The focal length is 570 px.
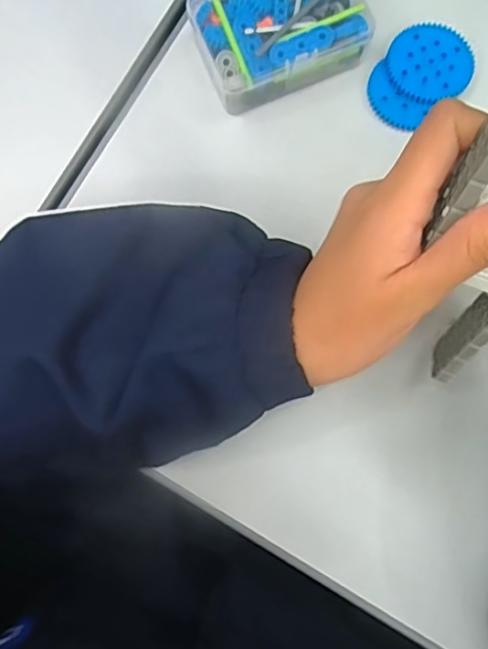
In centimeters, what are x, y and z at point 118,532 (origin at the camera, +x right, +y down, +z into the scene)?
(-8.4, 13.9, 38.5)

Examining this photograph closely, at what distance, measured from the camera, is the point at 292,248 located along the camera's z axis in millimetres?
271

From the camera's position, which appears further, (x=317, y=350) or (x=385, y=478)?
(x=385, y=478)

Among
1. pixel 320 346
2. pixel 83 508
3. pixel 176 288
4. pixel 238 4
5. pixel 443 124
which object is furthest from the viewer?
pixel 83 508

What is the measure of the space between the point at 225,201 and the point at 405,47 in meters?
0.142

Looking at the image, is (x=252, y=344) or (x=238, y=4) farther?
(x=238, y=4)

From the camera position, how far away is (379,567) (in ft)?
1.029

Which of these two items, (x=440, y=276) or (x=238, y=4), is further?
(x=238, y=4)

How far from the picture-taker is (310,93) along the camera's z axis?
0.345 metres

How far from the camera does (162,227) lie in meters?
0.286

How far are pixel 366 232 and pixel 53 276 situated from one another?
0.146 m

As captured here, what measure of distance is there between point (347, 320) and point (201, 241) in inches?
3.60

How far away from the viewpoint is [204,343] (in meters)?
0.244

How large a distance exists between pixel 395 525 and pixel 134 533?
0.178m

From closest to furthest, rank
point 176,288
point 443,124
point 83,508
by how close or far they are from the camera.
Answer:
point 443,124 < point 176,288 < point 83,508

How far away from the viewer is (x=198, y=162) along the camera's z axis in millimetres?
354

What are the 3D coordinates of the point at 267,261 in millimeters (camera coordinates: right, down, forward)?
(11, -29, 264)

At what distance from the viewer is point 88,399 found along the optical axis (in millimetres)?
257

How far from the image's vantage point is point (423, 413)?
12.71 inches

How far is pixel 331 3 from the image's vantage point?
0.323m

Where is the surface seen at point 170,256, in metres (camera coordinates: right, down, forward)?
(-0.036, -0.034, 0.278)

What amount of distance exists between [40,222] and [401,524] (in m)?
0.250

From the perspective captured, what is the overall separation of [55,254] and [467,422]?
0.238 m
